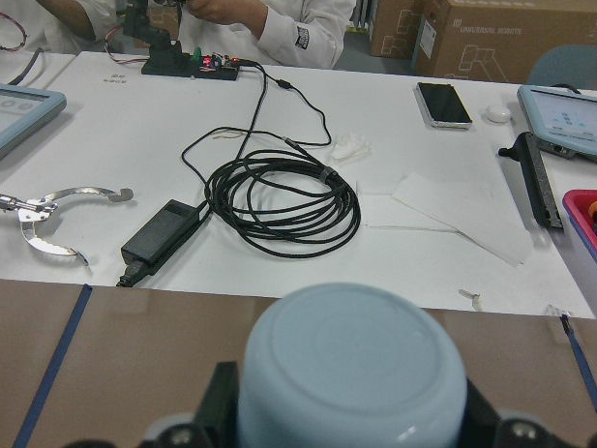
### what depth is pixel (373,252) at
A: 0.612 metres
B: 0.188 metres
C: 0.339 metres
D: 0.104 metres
A: 0.612 metres

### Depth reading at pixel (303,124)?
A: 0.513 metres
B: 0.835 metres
B: 0.835 metres

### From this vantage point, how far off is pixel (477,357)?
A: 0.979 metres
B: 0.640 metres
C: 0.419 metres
C: 0.419 metres

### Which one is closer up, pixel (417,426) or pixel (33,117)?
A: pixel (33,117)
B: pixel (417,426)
B: pixel (417,426)

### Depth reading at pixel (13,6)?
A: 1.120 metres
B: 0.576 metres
A: 1.120 metres

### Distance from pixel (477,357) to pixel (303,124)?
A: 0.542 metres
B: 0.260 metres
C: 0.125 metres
A: 0.542 metres

